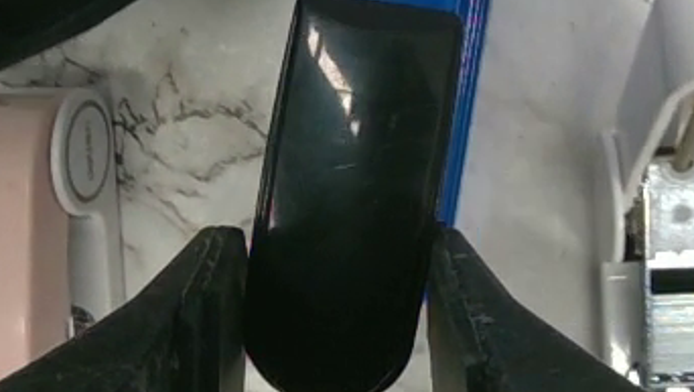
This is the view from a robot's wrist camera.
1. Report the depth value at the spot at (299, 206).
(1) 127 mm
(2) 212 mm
(1) 127 mm
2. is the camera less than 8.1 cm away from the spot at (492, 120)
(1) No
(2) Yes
(1) No
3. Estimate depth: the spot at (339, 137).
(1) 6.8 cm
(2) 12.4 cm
(2) 12.4 cm
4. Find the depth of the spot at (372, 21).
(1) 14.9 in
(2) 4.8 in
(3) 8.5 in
(2) 4.8 in
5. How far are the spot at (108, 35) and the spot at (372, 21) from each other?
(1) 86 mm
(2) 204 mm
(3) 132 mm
(1) 86 mm
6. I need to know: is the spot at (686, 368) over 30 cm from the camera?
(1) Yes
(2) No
(2) No
